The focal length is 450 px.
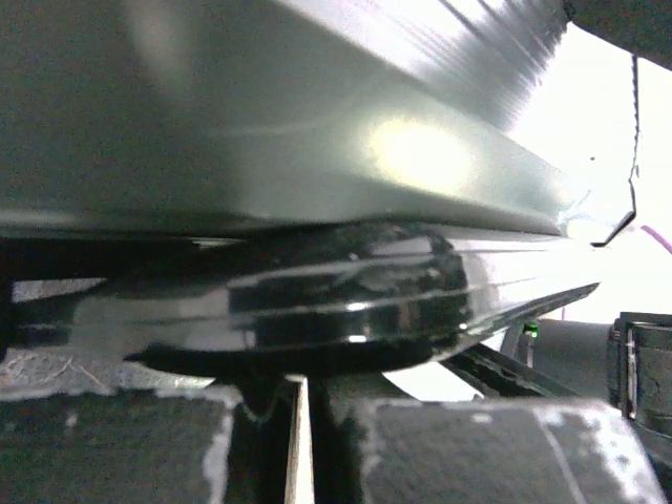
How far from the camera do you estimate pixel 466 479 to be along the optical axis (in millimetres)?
31

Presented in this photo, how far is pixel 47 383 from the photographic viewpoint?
10.3cm

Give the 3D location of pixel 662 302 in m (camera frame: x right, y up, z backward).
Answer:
(0.407, -0.064, -0.588)

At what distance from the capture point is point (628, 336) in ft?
1.026

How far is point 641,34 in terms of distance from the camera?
97mm

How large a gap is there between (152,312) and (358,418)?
0.090 feet

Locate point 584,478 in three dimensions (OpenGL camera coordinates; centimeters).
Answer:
(1.7, -1.5, -3.1)

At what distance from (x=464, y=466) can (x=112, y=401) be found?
0.026 meters

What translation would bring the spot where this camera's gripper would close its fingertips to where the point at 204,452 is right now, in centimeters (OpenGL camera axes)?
(0.2, 0.5, 11.8)

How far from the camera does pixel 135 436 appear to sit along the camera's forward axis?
0.102 ft

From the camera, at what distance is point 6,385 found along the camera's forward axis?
97 mm

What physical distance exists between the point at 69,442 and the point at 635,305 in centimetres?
69.5

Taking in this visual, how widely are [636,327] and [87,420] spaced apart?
1.140 ft

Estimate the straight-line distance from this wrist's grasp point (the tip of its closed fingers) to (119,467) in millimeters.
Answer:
119

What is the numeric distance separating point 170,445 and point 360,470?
0.045 ft

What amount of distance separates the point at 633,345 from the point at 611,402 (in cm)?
4.5

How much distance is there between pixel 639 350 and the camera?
303 mm

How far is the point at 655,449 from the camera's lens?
6.3 cm

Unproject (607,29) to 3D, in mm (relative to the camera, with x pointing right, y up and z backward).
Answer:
(58, 48, -100)

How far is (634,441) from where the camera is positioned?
0.034 m
